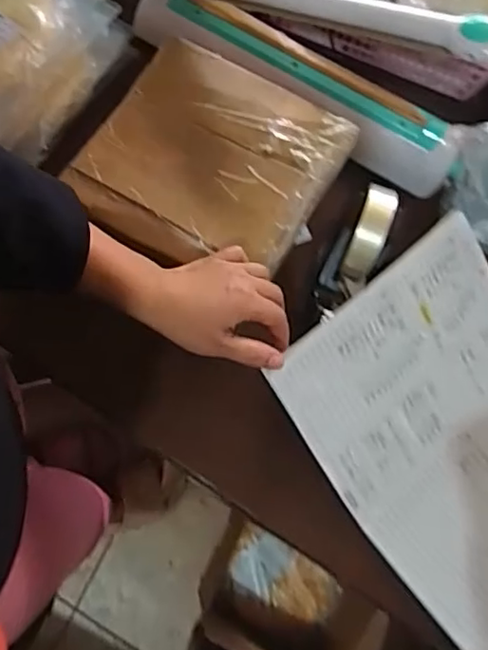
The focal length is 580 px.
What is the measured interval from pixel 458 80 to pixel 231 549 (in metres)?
0.89

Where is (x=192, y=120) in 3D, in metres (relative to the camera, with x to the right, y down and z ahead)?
(-0.057, -0.222, 0.580)

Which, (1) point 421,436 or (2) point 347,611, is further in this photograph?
(2) point 347,611

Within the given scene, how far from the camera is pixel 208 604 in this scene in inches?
42.57

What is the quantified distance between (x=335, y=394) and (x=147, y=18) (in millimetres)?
469

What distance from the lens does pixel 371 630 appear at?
1119 mm

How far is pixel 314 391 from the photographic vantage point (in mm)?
536

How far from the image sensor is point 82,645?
121.8cm

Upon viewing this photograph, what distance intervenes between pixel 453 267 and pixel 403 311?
2.63 inches

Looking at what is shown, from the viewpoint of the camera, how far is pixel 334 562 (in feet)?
1.90

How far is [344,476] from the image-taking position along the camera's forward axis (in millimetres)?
573

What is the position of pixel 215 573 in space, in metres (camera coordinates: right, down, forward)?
(-0.065, 0.416, 1.139)

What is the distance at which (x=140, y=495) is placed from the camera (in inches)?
46.54

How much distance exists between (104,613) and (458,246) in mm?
1018

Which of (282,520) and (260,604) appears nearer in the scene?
(282,520)

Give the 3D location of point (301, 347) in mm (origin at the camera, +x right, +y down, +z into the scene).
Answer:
(44, 11, 515)

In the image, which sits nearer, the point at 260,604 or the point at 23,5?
the point at 23,5

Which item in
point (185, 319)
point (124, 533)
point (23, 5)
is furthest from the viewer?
point (124, 533)

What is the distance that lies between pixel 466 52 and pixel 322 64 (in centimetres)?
18.1

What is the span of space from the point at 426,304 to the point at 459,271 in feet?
0.15

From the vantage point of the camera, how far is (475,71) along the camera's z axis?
642mm

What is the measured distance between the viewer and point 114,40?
2.069ft

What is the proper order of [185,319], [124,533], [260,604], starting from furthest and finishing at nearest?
[124,533], [260,604], [185,319]
